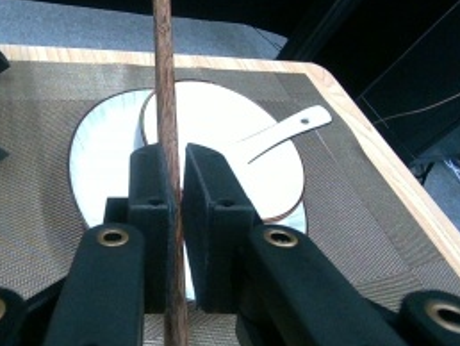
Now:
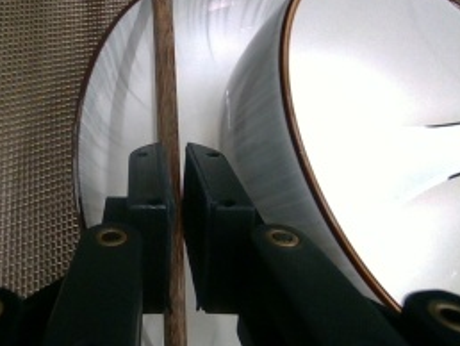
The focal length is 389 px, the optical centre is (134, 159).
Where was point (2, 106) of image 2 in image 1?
[29, 177]
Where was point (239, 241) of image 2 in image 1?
on the gripper
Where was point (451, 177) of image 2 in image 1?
[251, 162]
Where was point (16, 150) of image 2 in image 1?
[40, 197]
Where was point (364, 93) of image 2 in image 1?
[202, 134]
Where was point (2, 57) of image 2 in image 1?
[24, 155]
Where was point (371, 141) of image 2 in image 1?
hidden
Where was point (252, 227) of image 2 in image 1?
on the gripper
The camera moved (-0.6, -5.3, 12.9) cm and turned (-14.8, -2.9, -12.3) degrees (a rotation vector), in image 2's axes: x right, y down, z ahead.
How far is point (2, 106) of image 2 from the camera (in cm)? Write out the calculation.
Match in image 1: (29, 177)
Lens distortion: small
With the camera's turn undone = (29, 177) rotated by (14.8, 2.9, 12.3) degrees = (57, 55)
Disparity in x = 57 - 2 = 55 px
Pixels from centre = 57 - 134 = -77 px
Depth = (focal length * move right - pixels from centre * move ahead) / disparity = (389 * (-0.6) - (-77) * 12.9) / 55 = (-233.4 - (-993.3)) / 55 = 759.9 / 55 = 13.8 cm
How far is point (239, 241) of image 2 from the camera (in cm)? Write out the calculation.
Match in image 1: it moves with the camera, so can't triangulate
Estimated depth: about 7.5 cm
